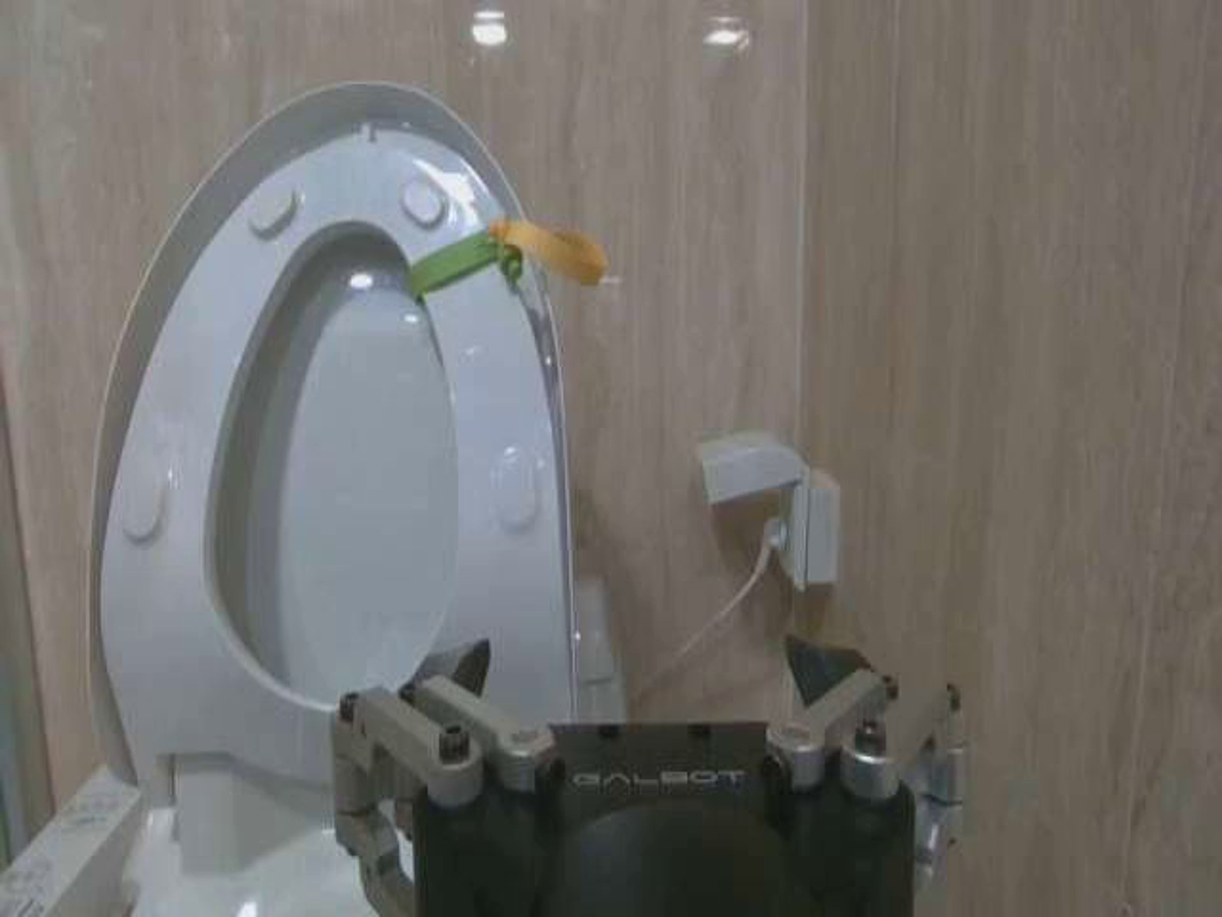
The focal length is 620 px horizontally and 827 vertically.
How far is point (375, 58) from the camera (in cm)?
79.7
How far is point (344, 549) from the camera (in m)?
0.563
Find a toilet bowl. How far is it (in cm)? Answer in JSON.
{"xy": [333, 488], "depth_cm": 56.4}
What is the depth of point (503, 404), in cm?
50.2
